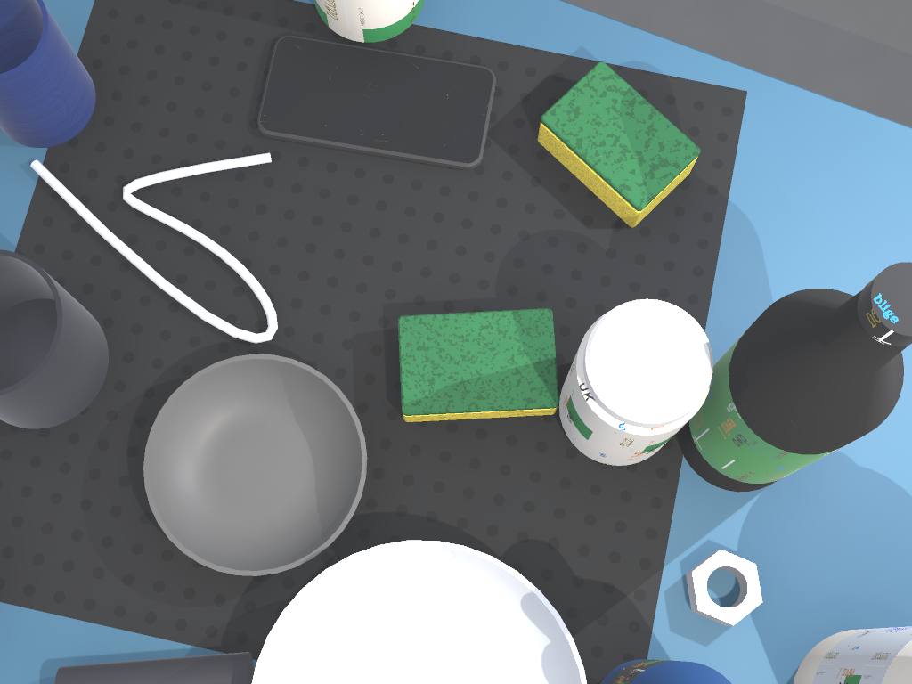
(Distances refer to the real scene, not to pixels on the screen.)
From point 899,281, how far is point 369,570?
0.357m

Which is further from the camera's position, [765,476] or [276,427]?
[276,427]

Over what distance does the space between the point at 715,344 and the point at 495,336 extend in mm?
143

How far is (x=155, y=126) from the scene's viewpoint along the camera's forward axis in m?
0.826

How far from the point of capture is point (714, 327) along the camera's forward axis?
79.4 cm

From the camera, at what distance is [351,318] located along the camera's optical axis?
0.795 meters

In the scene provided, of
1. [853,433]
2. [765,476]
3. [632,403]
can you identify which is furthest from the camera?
[765,476]

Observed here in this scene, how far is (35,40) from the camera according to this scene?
0.814 meters

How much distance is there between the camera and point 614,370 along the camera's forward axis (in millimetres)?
646

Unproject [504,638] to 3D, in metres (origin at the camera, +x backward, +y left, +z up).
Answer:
(-0.734, -0.028, -0.174)

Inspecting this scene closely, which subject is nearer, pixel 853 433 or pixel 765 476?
pixel 853 433

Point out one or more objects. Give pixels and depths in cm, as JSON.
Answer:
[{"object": "sponge", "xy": [617, 143], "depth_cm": 78.4}, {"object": "bottle", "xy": [802, 382], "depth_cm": 56.4}]

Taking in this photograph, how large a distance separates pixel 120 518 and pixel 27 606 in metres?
0.074

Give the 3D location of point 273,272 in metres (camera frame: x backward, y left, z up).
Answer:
(-0.802, 0.117, 0.045)

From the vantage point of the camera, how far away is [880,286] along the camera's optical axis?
1.598ft

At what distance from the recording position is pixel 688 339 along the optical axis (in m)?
0.651

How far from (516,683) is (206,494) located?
0.715ft

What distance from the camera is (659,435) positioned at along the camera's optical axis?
66.6 centimetres
